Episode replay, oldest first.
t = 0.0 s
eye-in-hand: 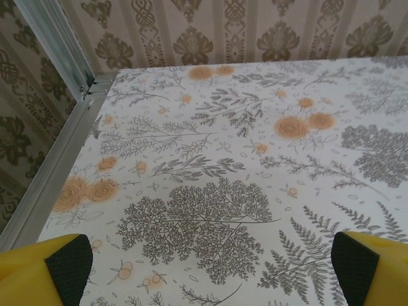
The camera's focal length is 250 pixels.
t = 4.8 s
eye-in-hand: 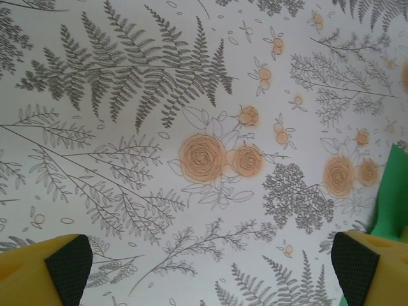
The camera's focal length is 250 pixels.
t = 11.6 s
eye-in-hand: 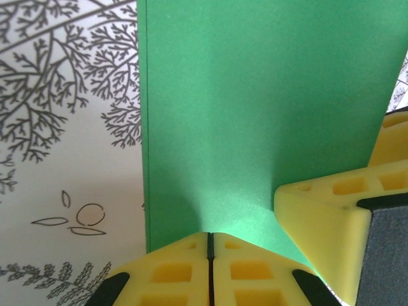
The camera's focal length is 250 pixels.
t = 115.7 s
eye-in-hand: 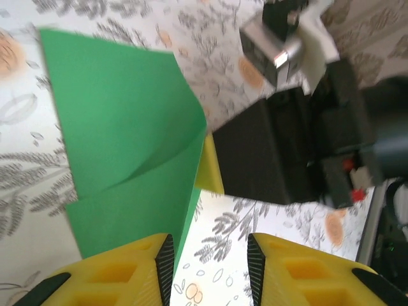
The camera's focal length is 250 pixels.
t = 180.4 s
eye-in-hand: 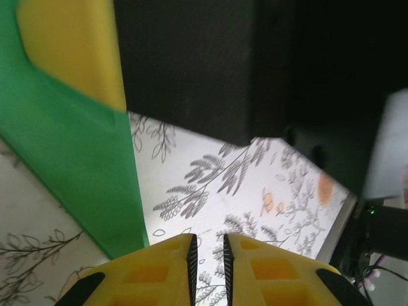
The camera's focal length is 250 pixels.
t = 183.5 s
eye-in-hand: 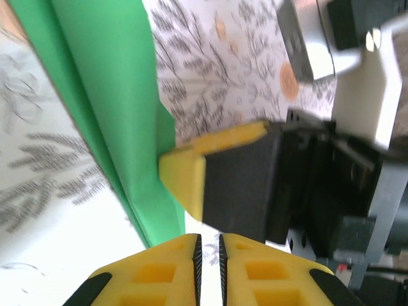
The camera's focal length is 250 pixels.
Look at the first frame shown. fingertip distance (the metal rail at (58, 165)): 31cm
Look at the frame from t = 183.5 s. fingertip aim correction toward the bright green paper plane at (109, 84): left by 5cm, up by 5cm
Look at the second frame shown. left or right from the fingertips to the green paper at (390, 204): right
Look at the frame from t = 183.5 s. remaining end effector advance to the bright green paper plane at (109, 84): 5cm
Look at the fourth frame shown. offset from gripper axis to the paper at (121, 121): left by 6cm, up by 2cm
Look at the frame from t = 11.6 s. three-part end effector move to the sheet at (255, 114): right by 2cm, up by 5cm, forward by 1cm
